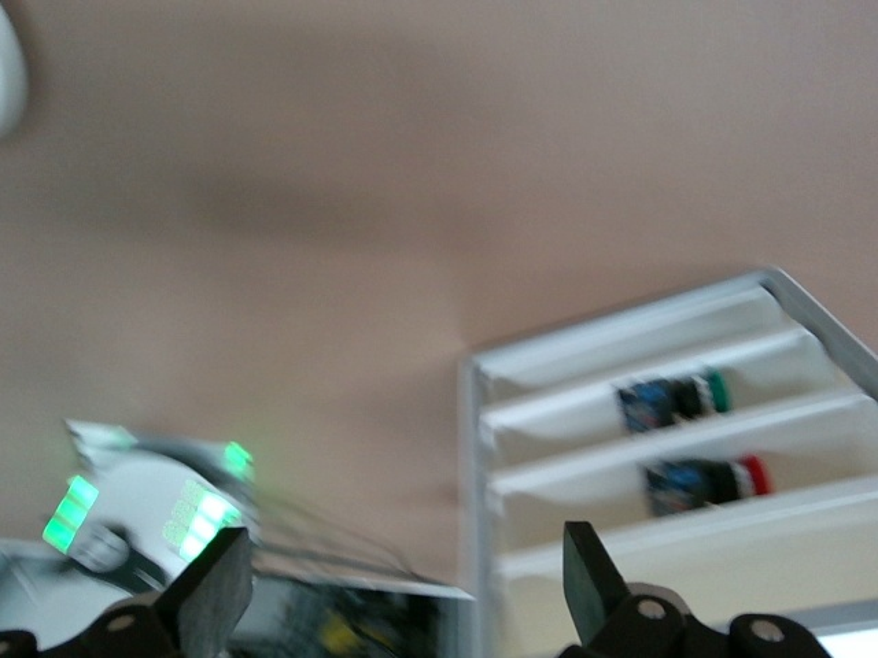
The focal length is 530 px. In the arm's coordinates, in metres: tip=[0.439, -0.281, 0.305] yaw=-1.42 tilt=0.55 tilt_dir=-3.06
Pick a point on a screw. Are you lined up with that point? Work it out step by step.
Screw: at (763, 629)
Where the gripper would land: (443, 177)
Offset right in the image ≈ 0.070 m
Offset up in the image ≈ 0.048 m, after correcting for the viewing angle (in raw pixels, the point is below the landing spot)
Image right, in the arm's axes = (cos(yaw), sin(yaw)) = (cos(-1.42), sin(-1.42)) = (0.150, -0.989)
Image up, in the arm's axes = (-sin(yaw), cos(yaw)) = (0.989, 0.150)
Move = offset right × image right + offset up × image up = 0.070 × (0.150, -0.989) + 0.048 × (0.989, 0.150) = (0.058, -0.062) m
Target = tip + move = (0.439, -0.281) + (0.058, -0.062) = (0.497, -0.343) m
Length of the move = √(0.058² + (-0.062)²) = 0.085 m
Lined up (within 0.02 m)? 0.085 ≥ 0.02, so no
